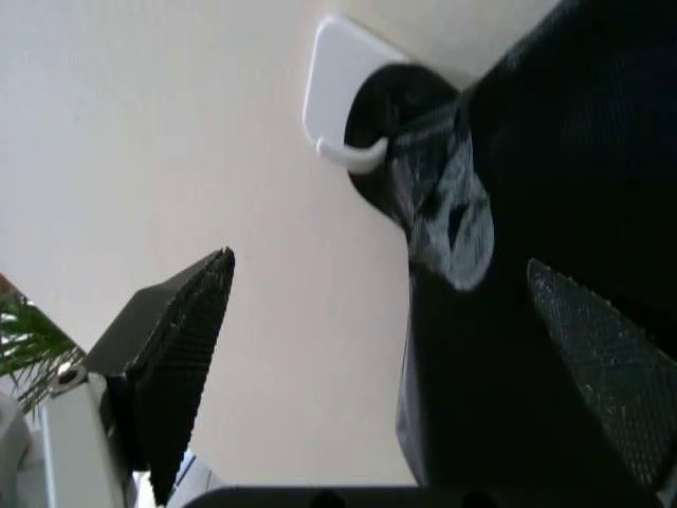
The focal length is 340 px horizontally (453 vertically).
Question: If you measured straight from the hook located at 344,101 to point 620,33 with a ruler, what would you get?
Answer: 10.4 centimeters.

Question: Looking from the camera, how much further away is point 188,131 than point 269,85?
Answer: 4.4 centimeters.

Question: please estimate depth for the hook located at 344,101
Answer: 16.6 centimeters.

